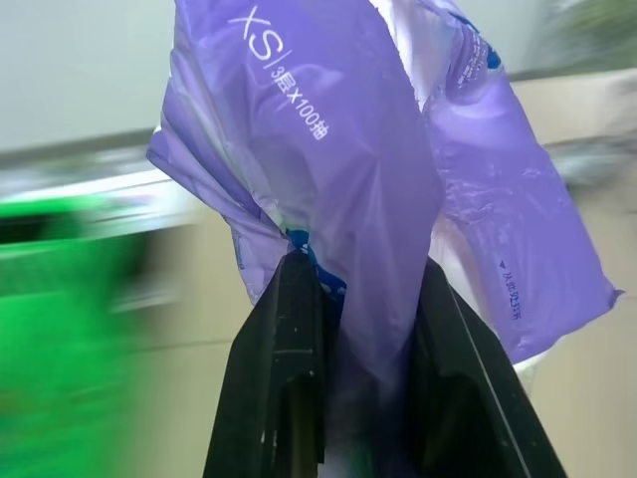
**Question:** Tell me how far it is between the soft purple tissue pack at column 338, row 149 and the point at column 339, row 215. Use cm.
**Answer:** Somewhere around 1.1 centimetres.

**Question:** How far is the point at column 437, row 51 from me, looking through this camera in cm?
**Answer:** Depth: 12.2 centimetres.

**Question:** What's the camera's distance to the point at column 348, row 375 in cm?
**Answer:** 6.7 centimetres or so.

**Question:** How much distance separates the camera from the point at column 363, row 67 in cm?
**Answer:** It's 7.0 centimetres away.

**Question:** Report the point-to-point distance between the point at column 320, row 279 and the point at column 348, row 375. Use cm.
**Answer:** About 1.7 centimetres apart.

**Question:** In this picture, how far from the camera is the soft purple tissue pack at column 338, row 149 in cm?
**Answer:** The depth is 6.5 centimetres.

**Question:** Report the depth value at the point at column 320, row 279. Use cm.
**Answer:** Close to 7.1 centimetres.

